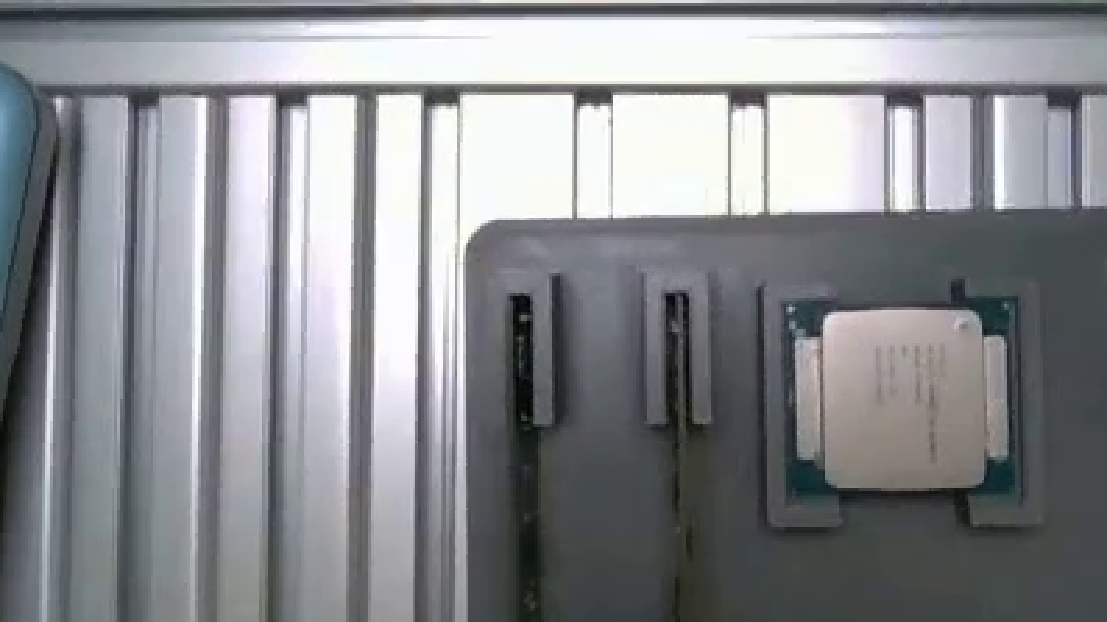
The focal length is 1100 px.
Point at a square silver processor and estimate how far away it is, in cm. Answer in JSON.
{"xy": [907, 430], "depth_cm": 25.5}
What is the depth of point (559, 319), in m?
0.27
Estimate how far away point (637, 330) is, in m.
0.27
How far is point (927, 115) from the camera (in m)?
0.28
